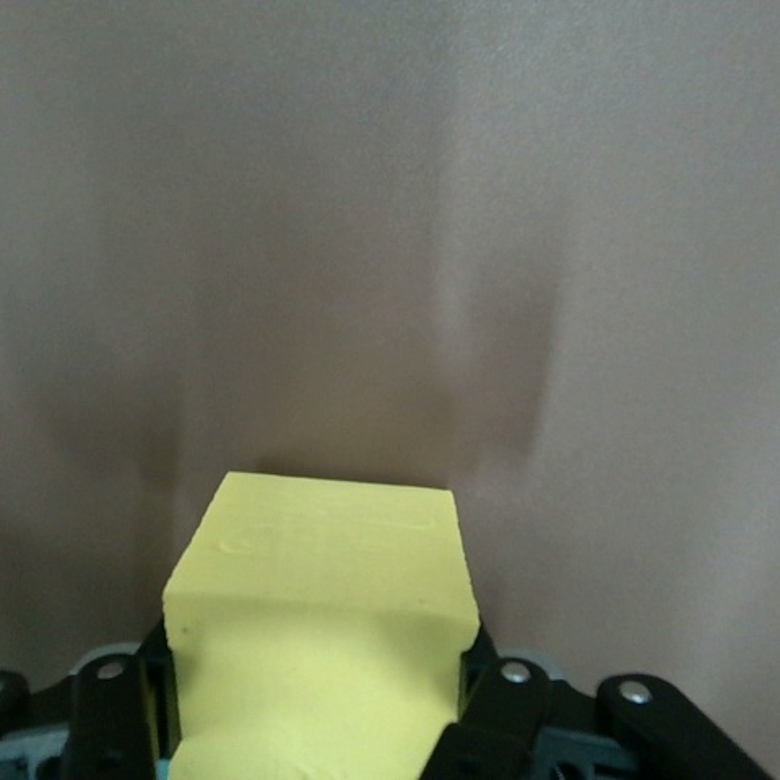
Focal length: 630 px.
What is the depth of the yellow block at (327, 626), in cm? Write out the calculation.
True size ~ 5.9 cm
Endpoints: (166, 626), (476, 626)
Apparent size = 476 - 166 = 310 px
Distance from the camera = focal length * true size / apparent size = 630 * 5.9 / 310 = 12.0 cm
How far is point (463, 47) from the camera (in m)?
0.145
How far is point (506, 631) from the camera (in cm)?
19.2
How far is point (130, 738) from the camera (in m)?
0.091
